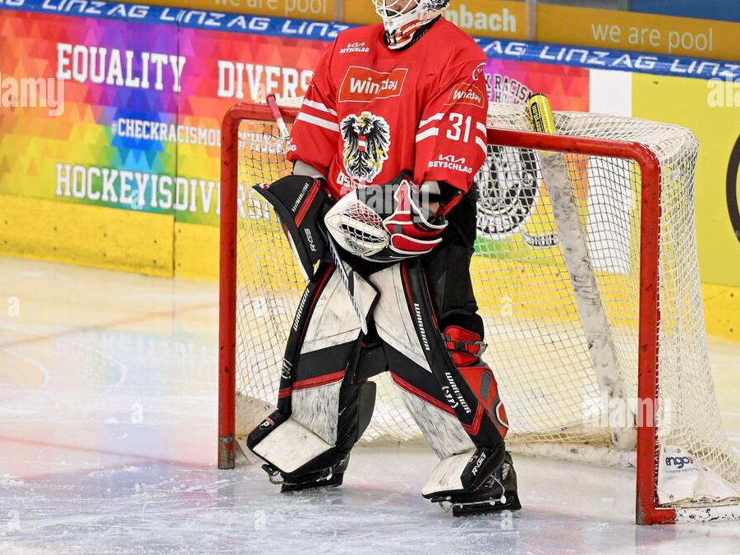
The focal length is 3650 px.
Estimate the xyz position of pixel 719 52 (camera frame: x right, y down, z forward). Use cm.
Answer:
(158, -102, 1650)

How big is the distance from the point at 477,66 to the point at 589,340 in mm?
1710

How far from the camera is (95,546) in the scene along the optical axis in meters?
10.5

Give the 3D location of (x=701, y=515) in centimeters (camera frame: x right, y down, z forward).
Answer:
(100, 72, 1099)

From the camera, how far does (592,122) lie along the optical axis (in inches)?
470

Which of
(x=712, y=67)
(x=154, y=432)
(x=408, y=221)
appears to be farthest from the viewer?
(x=712, y=67)

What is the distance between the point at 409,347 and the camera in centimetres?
1115

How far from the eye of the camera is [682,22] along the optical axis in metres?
16.7

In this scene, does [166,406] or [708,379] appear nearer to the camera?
[708,379]

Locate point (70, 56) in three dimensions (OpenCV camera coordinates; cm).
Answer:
(-154, -114, 1878)

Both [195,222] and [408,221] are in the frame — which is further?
[195,222]

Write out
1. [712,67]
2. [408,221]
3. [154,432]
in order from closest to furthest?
[408,221]
[154,432]
[712,67]

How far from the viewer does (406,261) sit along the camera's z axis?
1114cm

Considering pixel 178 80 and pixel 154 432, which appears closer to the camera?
pixel 154 432

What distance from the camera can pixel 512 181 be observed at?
12722 mm

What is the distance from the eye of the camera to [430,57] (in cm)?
1092

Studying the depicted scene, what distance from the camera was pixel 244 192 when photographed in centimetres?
1307

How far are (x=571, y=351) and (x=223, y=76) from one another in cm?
596

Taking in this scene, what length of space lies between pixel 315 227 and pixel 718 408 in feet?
6.26

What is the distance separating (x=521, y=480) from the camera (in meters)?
12.1

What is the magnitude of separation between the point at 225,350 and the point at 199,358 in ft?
10.0

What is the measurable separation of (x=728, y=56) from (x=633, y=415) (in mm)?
4277

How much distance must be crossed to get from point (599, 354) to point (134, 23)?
6.71 meters
